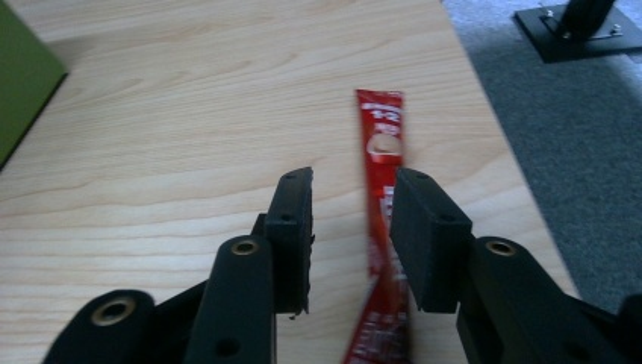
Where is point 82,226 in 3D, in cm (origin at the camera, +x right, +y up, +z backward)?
(-12.3, -2.3, -17.0)

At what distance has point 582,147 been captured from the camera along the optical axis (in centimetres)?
88.6

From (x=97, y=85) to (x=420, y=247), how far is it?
0.895 feet

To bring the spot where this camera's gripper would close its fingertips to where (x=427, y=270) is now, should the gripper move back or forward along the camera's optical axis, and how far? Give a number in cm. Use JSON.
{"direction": "back", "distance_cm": 3.6}

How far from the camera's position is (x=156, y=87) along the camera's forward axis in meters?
0.234

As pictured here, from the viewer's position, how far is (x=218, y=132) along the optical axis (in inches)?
7.67

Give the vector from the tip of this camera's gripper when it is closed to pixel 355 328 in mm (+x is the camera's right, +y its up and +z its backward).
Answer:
(4, -46, -6)

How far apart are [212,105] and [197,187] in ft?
0.212

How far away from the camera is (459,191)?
0.480 ft

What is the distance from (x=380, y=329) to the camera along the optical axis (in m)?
0.114

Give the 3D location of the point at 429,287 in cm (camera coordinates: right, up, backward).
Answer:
(2.6, -2.5, -7.7)

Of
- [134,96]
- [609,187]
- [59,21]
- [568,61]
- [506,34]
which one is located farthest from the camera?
[506,34]

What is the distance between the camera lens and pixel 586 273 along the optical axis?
27.78 inches

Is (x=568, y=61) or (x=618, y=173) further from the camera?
(x=568, y=61)

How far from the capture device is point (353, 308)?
0.412 ft

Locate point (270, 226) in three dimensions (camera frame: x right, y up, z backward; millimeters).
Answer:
(-11, -10, -75)

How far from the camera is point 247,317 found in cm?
5.3

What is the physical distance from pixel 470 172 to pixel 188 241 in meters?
0.135

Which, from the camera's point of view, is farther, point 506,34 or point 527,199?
point 506,34

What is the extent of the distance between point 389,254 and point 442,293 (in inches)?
2.06

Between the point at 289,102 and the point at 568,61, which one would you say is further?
the point at 568,61

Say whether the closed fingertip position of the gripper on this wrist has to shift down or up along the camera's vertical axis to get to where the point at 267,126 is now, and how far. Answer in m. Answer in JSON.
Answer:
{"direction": "up", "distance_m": 0.038}

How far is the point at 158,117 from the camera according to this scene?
8.38 inches

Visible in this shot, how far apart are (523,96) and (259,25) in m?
1.038

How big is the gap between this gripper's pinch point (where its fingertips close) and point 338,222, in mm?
38

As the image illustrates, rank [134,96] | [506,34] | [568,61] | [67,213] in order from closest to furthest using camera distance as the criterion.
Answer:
[67,213], [134,96], [568,61], [506,34]

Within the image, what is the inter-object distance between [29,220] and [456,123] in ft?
0.768
